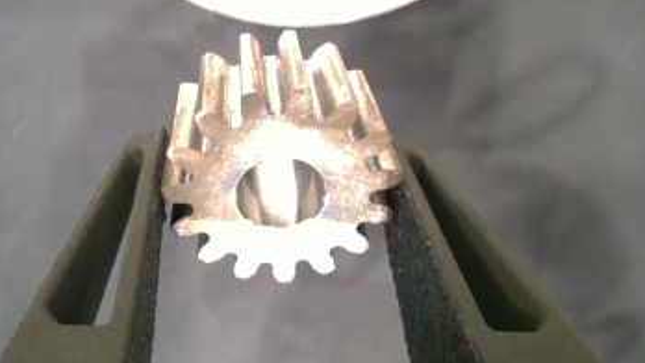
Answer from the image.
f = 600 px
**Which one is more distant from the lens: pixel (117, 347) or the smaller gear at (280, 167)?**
the smaller gear at (280, 167)

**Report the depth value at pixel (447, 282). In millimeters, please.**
approximately 89 millimeters

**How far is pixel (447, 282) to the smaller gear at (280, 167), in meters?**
approximately 0.036 meters

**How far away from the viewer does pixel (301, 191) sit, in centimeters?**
approximately 11.1 centimeters

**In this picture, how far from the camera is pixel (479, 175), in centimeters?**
approximately 20.8 centimeters

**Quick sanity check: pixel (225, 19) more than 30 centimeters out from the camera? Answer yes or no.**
no

